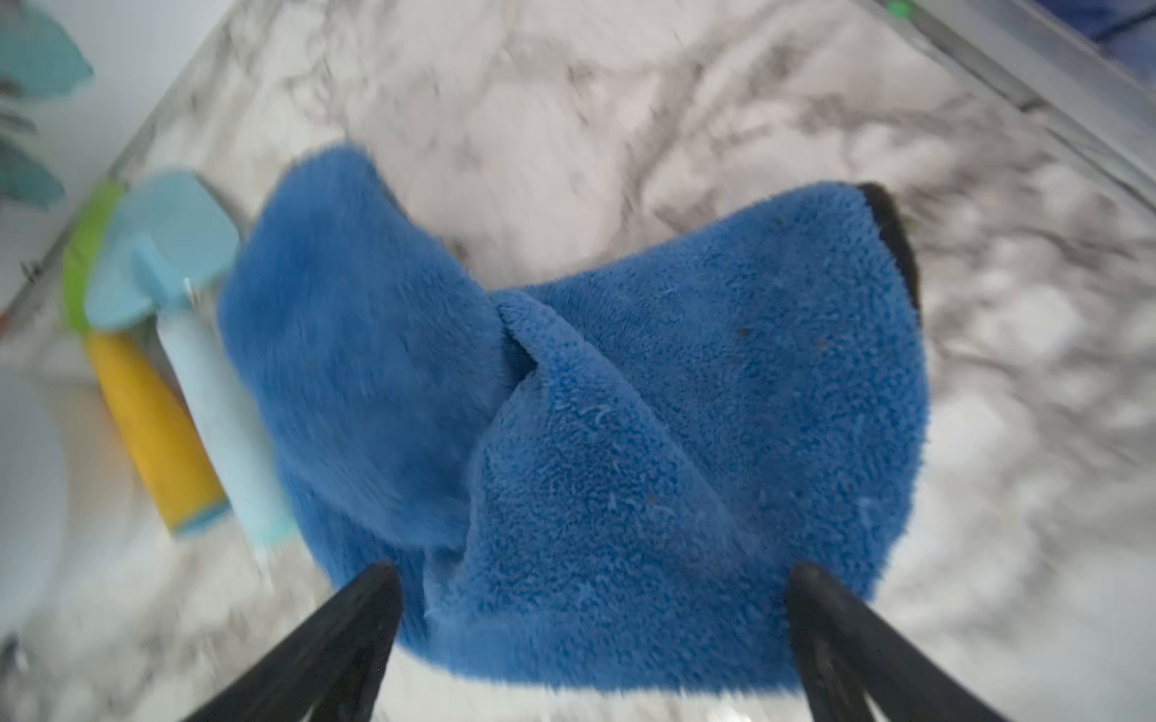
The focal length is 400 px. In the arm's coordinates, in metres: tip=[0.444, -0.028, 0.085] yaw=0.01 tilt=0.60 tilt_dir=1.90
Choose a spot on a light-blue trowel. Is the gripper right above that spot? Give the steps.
Light-blue trowel: at (170, 251)
Where the gripper would land: (631, 509)
Error right in the image ~ -0.220 m
Error up in the image ~ 0.107 m
Image right, in the arm's axes = (cos(yaw), sin(yaw)) = (cos(0.01), sin(0.01)) = (1.000, 0.010)
Image up, in the arm's axes = (-sin(yaw), cos(yaw)) = (-0.010, 1.000)
Move = error right * image right + error up * image up = -0.220 * (1.000, 0.010) + 0.107 * (-0.010, 1.000) = (-0.221, 0.105) m
Goal = tip + move = (0.444, -0.028) + (-0.221, 0.105) = (0.223, 0.077) m
Distance to move = sqrt((-0.221)**2 + 0.105**2) = 0.245 m
Lined up (within 0.02 m)? 0.245 >= 0.02, so no
